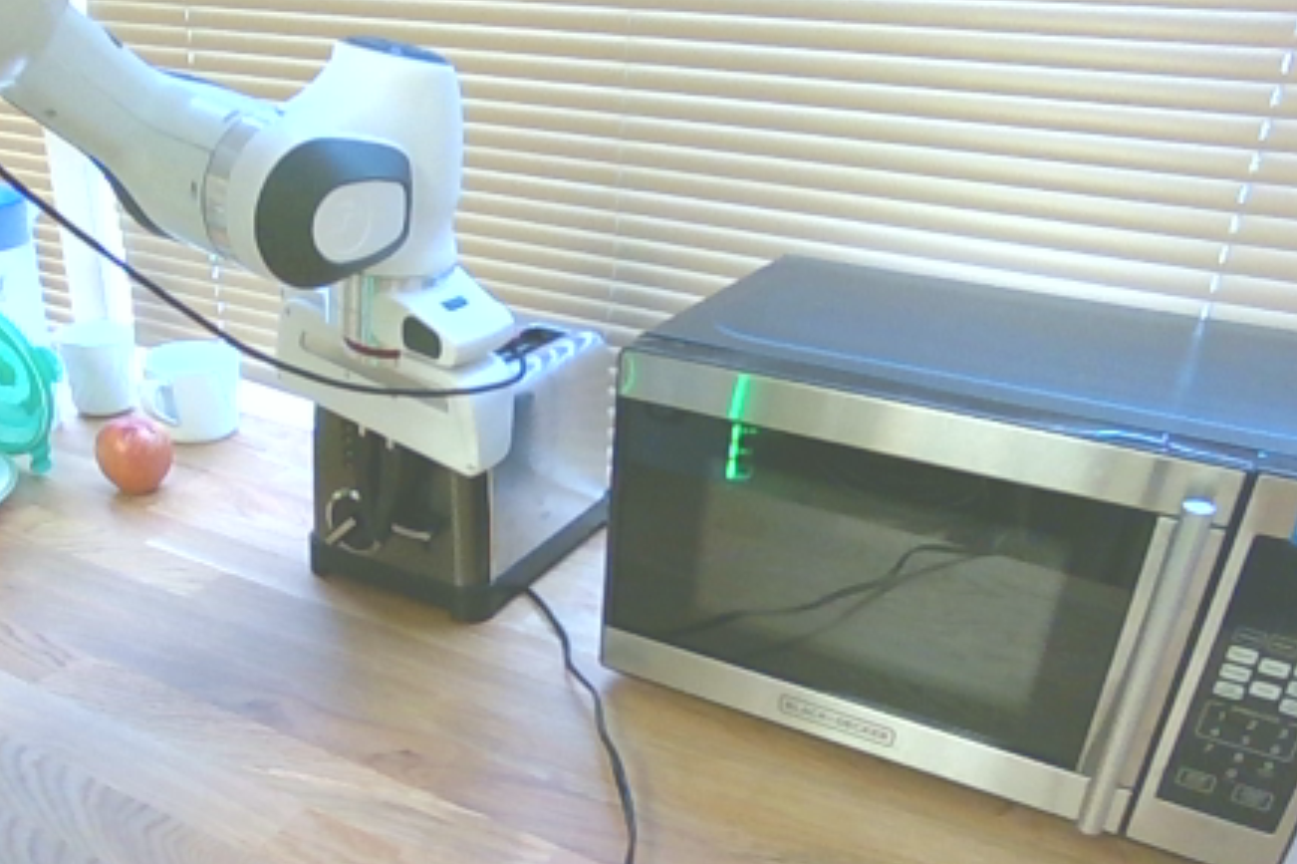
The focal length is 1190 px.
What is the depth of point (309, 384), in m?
0.863
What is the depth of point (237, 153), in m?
0.648
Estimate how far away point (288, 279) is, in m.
0.671
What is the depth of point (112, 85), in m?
0.656
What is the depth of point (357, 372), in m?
0.823
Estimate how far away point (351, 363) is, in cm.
82.7
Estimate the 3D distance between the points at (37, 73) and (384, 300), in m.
0.228
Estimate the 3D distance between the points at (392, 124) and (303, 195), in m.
0.081
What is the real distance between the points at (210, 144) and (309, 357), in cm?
20.6
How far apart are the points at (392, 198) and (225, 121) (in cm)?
10.1
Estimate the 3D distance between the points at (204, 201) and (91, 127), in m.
0.073
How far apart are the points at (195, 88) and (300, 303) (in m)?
0.170
